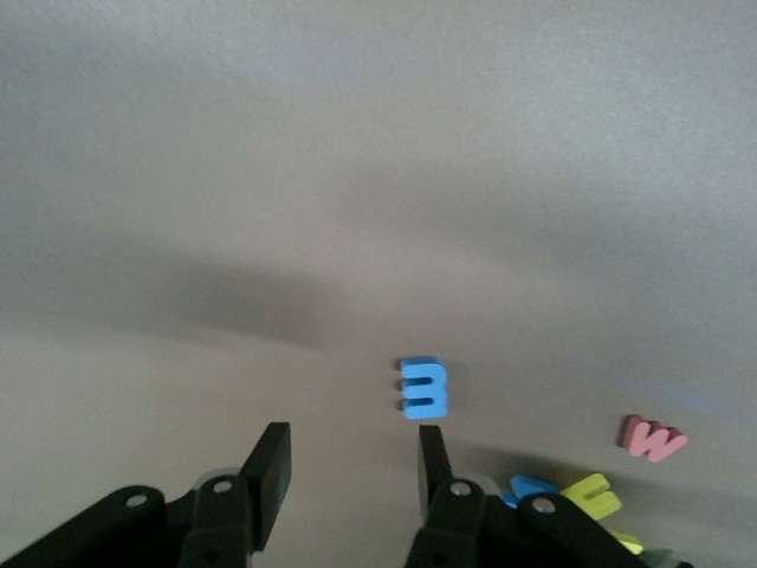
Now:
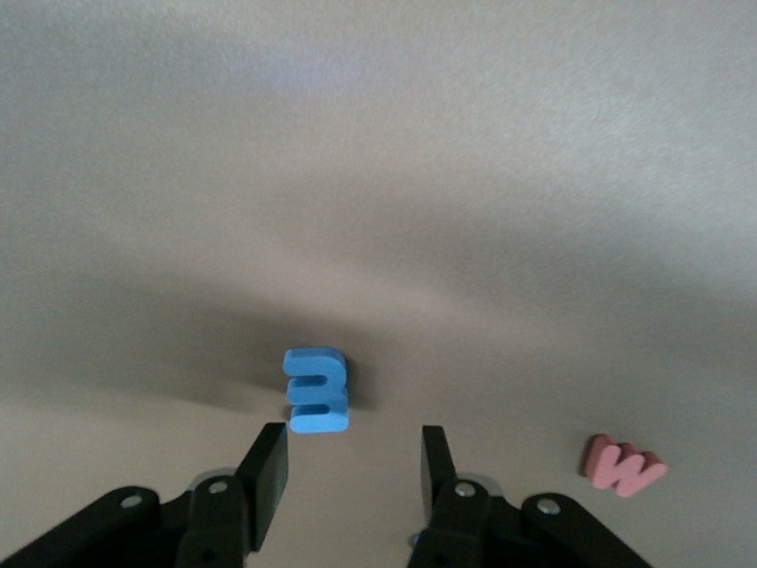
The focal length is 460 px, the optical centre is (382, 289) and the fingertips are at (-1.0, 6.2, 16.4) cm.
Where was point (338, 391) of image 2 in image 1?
[441, 388]
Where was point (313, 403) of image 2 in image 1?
[422, 397]
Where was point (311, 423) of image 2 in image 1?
[421, 411]
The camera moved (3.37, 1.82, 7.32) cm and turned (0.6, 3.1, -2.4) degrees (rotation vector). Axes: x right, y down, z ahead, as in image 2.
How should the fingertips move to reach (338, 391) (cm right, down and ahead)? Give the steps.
In image 1: (441, 388)
Lens distortion: small
With the camera's turn undone = (441, 388) rotated by (-0.6, -3.1, 2.4) degrees = (412, 394)
Parallax in x = 412 - 338 = 74 px
Pixels from centre = 412 - 382 = 30 px
Depth = (focal length * move right - pixels from centre * move ahead) / parallax = (460 * 3.37 - 30 * 7.32) / 74 = (1550.2 - 219.6) / 74 = 1330.6 / 74 = 18.0 cm
Right of the camera = (x - centre x) * depth / focal length = (338 - 382) * 18.0 / 460 = -1.7 cm
Down from the camera = (y - centre y) * depth / focal length = (391 - 289) * 18.0 / 460 = 4.0 cm
Offset = (right, down, depth) - fingertips = (-1.7, 4.0, 18.0) - (-1.0, 6.2, 16.4) = (-0.7, -2.2, 1.6) cm
Would closing now pinch that exact spot? no
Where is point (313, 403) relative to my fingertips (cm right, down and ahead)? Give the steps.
In image 1: (422, 397)
Lens distortion: small
With the camera's turn undone = (422, 397) rotated by (-0.6, -3.1, 2.4) degrees = (392, 403)
Parallax in x = 392 - 313 = 79 px
Pixels from centre = 392 - 382 = 10 px
Depth = (focal length * move right - pixels from centre * move ahead) / parallax = (460 * 3.37 - 10 * 7.32) / 79 = (1550.2 - 73.2) / 79 = 1477 / 79 = 18.7 cm
Right of the camera = (x - centre x) * depth / focal length = (313 - 382) * 18.7 / 460 = -2.8 cm
Down from the camera = (y - centre y) * depth / focal length = (403 - 289) * 18.7 / 460 = 4.6 cm
Offset = (right, down, depth) - fingertips = (-2.8, 4.6, 18.7) - (-1.0, 6.2, 16.4) = (-1.8, -1.6, 2.3) cm
Would closing now pinch that exact spot? no
